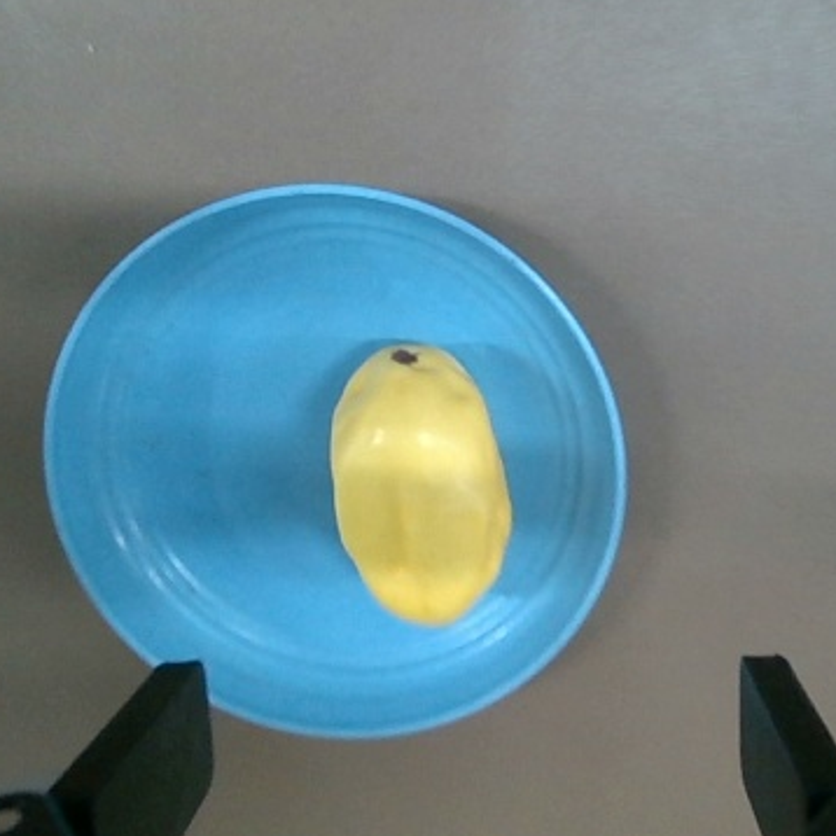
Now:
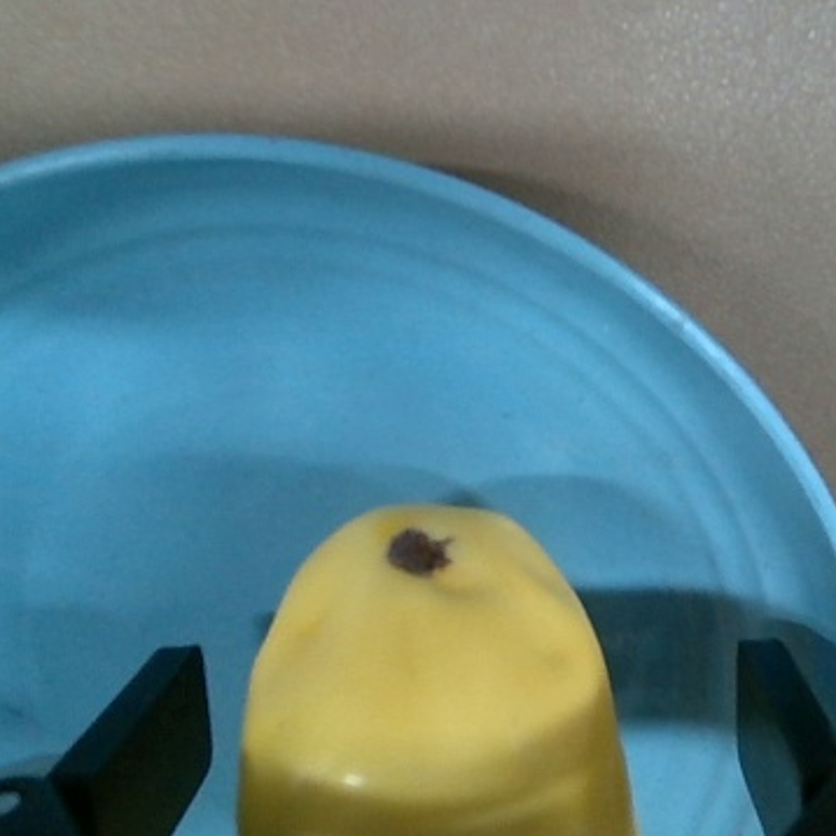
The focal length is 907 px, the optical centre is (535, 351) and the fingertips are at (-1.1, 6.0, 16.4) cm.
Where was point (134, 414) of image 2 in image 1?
[268, 318]
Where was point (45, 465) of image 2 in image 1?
[222, 345]
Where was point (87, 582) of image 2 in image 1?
[242, 405]
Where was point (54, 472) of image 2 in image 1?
[227, 348]
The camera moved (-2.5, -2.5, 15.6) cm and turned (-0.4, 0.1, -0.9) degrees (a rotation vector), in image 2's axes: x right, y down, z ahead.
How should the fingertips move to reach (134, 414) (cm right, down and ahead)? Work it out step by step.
Match in image 1: (268, 318)
Lens distortion: small
Corrected for the turn = (268, 318) rotated by (0.4, -0.1, 0.9) degrees = (267, 307)
Parallax in x = 267 - 134 = 133 px
Pixels from centre = 267 - 535 = -268 px
Depth = (focal length * move right - pixels from centre * move ahead) / parallax = (907 * (-2.5) - (-268) * 15.6) / 133 = (-2267.5 - (-4180.8)) / 133 = 1913.3 / 133 = 14.4 cm
Right of the camera = (x - centre x) * depth / focal length = (134 - 535) * 14.4 / 907 = -6.4 cm
Down from the camera = (y - centre y) * depth / focal length = (414 - 351) * 14.4 / 907 = 1.0 cm
From the fingertips = (right, down, depth) - fingertips = (-6.4, 1.0, 14.4) - (-1.1, 6.0, 16.4) = (-5.3, -5.0, -2.0) cm
Between the fingers? no
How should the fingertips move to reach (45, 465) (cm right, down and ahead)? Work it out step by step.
Match in image 1: (222, 345)
Lens distortion: small
Corrected for the turn = (222, 345) rotated by (0.4, -0.1, 0.9) degrees = (220, 334)
Parallax in x = 220 - 45 = 175 px
Pixels from centre = 220 - 535 = -315 px
Depth = (focal length * move right - pixels from centre * move ahead) / parallax = (907 * (-2.5) - (-315) * 15.6) / 175 = (-2267.5 - (-4914)) / 175 = 2646.5 / 175 = 15.1 cm
Right of the camera = (x - centre x) * depth / focal length = (45 - 535) * 15.1 / 907 = -8.2 cm
Down from the camera = (y - centre y) * depth / focal length = (465 - 351) * 15.1 / 907 = 1.9 cm
From the fingertips = (right, down, depth) - fingertips = (-8.2, 1.9, 15.1) - (-1.1, 6.0, 16.4) = (-7.1, -4.1, -1.3) cm
Between the fingers? no
